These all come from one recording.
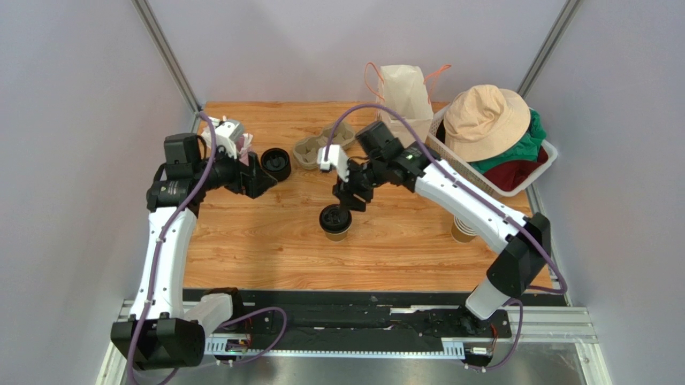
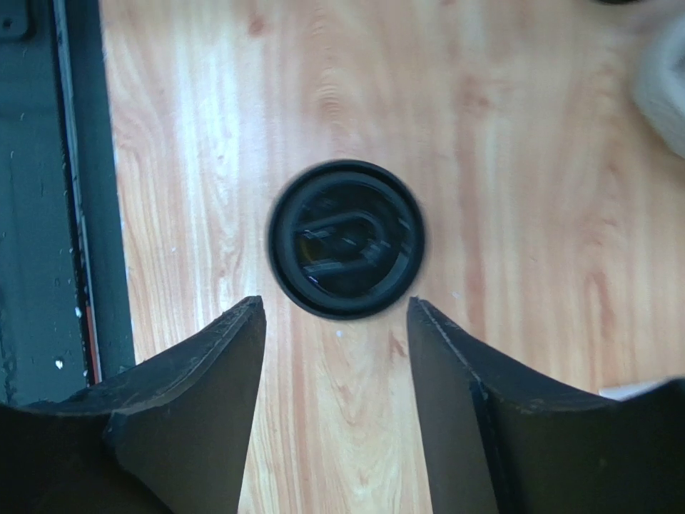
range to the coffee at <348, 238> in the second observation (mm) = 240
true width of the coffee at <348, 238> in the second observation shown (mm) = 85
